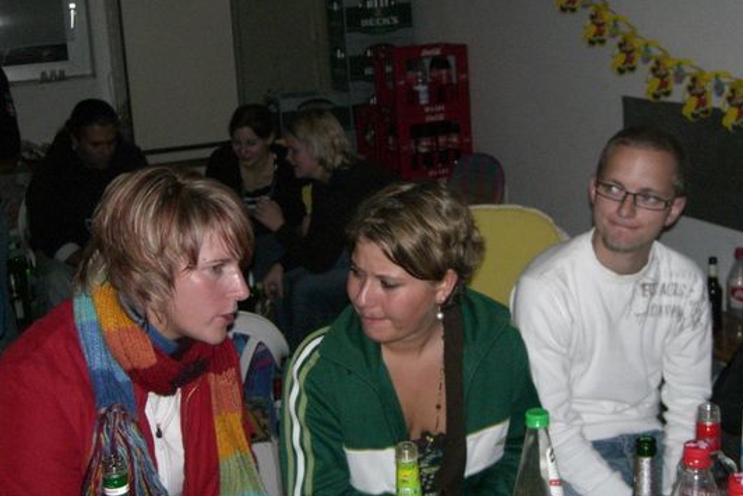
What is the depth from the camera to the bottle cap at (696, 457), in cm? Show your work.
Edges: (681, 459), (711, 459)
Physical size across the line of sight ≈ 3.4 cm
Size in the image = 711 − 681 = 30 px
Focal length ≈ 980 px
Distance = focal length × physical size / size in the image = 980 × 3.4 / 30 = 111.1 cm
